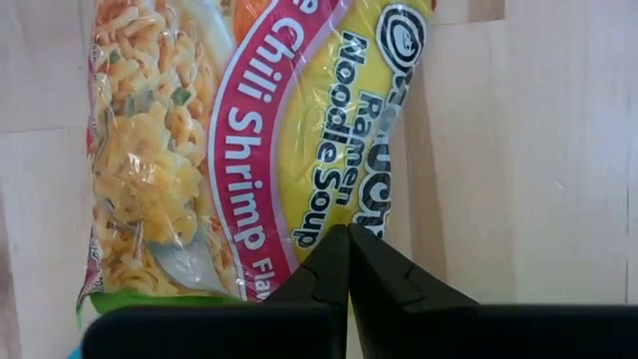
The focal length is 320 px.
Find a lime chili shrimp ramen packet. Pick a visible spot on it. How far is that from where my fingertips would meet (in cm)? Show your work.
Where the fingertips would meet: at (350, 239), depth ~ 11.0 cm
Lime chili shrimp ramen packet: at (249, 89), depth ~ 9.7 cm
Forward = object depth - fingertip depth = 9.7 - 11.0 = -1.3 cm
Right of the fingertips ~ -3.2 cm
Down from the fingertips ~ -4.7 cm
Distance = sqrt(forward**2 + right**2 + down**2) = sqrt((-1.3)**2 + (-3.2)**2 + (-4.7)**2) = 5.8 cm
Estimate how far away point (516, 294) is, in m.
0.137
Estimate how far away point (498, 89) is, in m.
0.132
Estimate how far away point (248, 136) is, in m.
0.098
